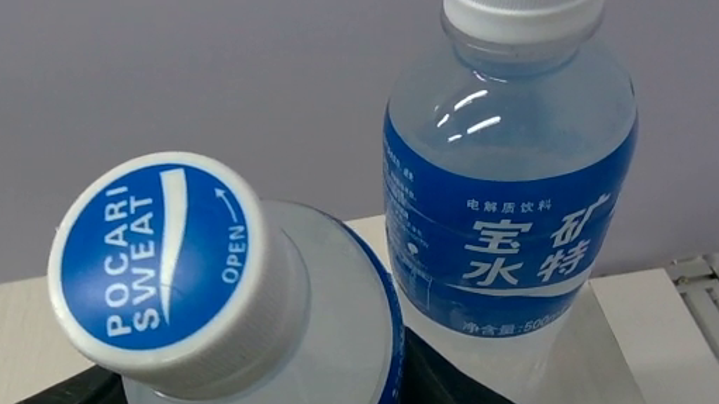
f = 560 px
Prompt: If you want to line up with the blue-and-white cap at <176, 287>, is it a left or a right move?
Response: left

